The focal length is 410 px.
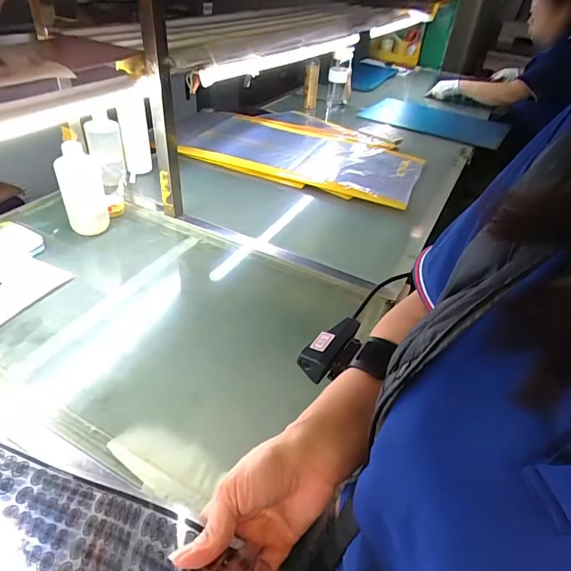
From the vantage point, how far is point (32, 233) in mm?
804

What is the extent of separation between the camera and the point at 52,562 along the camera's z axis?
383 millimetres

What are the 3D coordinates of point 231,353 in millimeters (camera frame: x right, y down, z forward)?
(-85, 106, 642)

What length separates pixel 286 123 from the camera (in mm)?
1512

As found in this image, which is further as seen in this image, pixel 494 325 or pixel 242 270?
pixel 242 270

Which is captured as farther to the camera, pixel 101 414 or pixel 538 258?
pixel 101 414

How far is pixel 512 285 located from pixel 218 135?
1331mm

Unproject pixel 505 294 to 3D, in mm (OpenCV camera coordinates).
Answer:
(106, 5, 199)

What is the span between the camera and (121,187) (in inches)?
37.16

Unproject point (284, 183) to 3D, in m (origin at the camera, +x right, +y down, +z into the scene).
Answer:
(-0.004, -0.283, 1.142)

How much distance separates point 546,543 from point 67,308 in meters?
0.713

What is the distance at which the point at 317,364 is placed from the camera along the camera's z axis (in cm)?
37.5

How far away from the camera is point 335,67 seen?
1569 mm

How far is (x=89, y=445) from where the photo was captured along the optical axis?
0.500m

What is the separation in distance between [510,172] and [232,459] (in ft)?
1.393

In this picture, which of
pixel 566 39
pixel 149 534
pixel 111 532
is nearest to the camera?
pixel 149 534

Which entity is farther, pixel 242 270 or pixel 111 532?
pixel 242 270

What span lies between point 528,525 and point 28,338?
2.209ft

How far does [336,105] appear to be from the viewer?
1689 mm

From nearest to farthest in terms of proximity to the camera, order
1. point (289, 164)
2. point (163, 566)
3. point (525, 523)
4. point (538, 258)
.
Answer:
1. point (525, 523)
2. point (538, 258)
3. point (163, 566)
4. point (289, 164)

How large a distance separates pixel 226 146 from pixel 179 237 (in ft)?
1.655

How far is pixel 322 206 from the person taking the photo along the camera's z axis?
105.0 centimetres

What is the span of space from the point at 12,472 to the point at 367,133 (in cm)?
141.2
